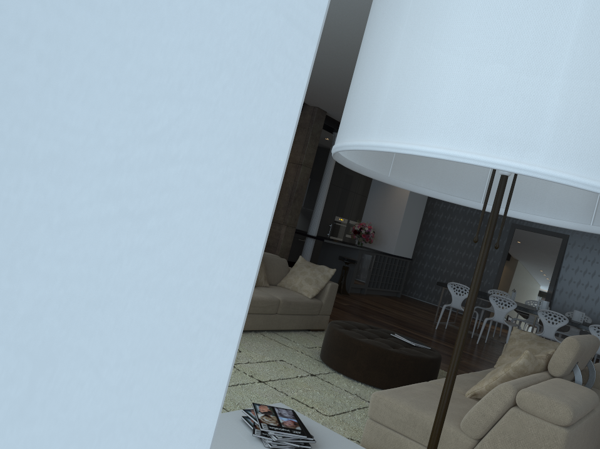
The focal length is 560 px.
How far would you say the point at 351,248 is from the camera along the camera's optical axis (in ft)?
36.4

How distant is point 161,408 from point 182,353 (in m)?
0.03

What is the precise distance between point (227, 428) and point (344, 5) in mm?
3462

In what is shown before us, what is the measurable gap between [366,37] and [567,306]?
12.0 meters

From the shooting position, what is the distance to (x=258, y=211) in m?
0.27

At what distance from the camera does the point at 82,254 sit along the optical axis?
20 cm

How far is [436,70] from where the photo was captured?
0.85m

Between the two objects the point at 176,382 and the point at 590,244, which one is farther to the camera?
the point at 590,244

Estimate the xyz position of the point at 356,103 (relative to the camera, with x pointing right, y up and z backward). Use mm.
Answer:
(103, 220, -1006)

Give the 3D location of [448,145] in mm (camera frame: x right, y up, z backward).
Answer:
(221, 118, -826)

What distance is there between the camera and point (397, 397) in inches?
122

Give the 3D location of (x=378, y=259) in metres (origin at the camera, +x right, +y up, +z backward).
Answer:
(1.65, -0.74, -11.68)

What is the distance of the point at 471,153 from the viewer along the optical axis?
2.64 feet

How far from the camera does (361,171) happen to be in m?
1.33

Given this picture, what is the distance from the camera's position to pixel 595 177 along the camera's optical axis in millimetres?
770

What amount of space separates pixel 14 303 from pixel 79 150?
0.06m

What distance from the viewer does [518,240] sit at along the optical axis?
482 inches

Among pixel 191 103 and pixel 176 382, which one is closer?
pixel 191 103

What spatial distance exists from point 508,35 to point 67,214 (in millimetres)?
766

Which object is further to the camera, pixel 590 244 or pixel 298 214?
pixel 590 244

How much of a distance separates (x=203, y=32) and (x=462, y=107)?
0.67 m

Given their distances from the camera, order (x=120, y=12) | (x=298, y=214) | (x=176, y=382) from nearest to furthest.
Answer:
(x=120, y=12) → (x=176, y=382) → (x=298, y=214)

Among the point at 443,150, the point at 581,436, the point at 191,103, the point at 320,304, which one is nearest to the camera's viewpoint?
the point at 191,103
